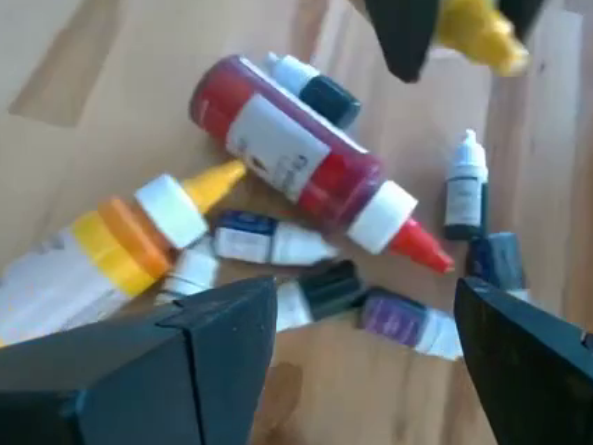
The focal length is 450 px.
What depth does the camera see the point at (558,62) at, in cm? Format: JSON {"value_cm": 22}
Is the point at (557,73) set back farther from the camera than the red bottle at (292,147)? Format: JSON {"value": true}
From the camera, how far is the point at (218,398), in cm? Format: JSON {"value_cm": 7}
